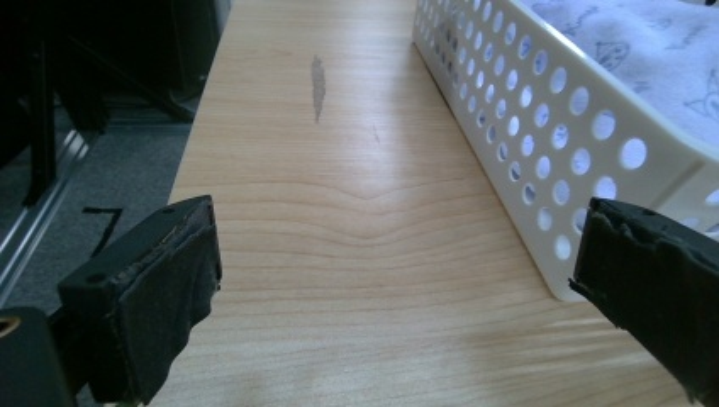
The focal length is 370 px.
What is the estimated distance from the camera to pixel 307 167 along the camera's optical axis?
19.5cm

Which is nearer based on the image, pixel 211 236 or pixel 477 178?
pixel 211 236

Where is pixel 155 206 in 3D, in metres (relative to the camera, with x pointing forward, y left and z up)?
(0.982, 0.548, -0.006)

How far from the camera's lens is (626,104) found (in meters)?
0.11

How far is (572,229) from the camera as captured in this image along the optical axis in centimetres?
13.6

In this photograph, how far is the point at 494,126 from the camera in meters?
0.19

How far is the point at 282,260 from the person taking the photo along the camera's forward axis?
152 mm

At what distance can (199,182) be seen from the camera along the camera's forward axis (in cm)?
17.8

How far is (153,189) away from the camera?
1.02m

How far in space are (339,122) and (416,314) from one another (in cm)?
13.0

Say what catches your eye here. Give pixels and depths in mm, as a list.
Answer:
- cloth (645,58): 186 mm

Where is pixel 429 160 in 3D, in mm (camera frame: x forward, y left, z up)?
(210, -40, 25)

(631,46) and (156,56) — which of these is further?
(156,56)

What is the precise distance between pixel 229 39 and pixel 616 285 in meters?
0.30

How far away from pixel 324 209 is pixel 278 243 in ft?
0.09

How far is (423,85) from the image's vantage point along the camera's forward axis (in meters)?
0.27

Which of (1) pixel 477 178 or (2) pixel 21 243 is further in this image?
(2) pixel 21 243

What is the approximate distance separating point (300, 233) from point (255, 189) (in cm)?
3.6
